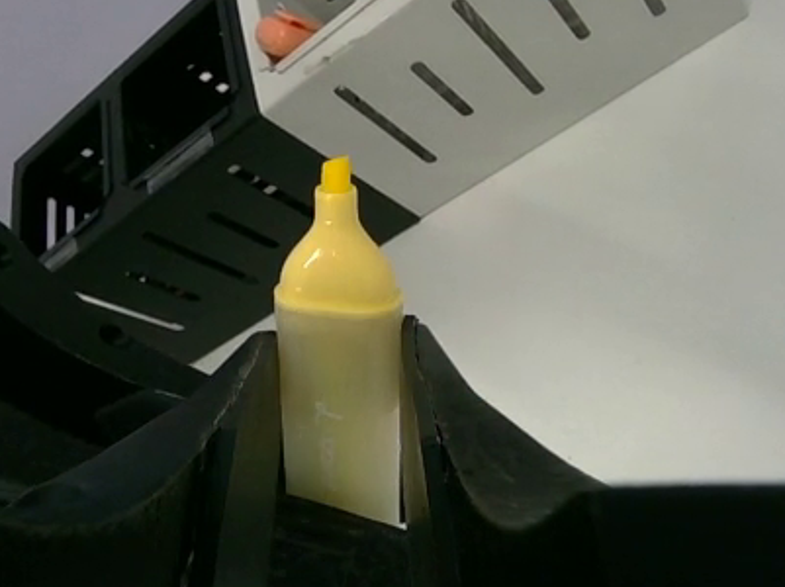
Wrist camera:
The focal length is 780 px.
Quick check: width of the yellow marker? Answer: 22 mm
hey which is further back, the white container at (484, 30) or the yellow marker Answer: The white container
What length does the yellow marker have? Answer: 65 mm
